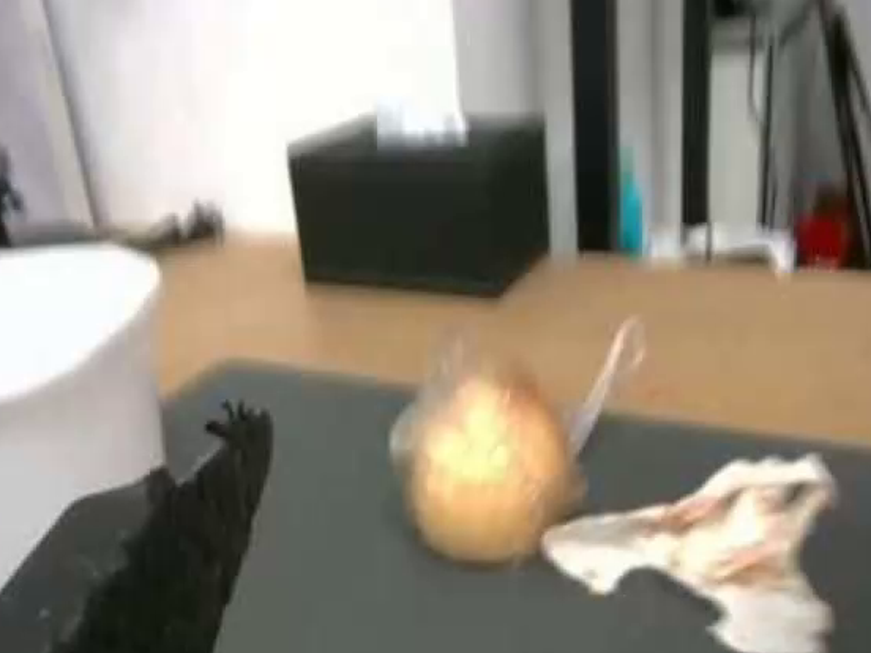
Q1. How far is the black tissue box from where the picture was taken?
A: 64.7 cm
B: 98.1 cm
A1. A

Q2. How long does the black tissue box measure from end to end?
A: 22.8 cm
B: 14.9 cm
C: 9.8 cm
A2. A

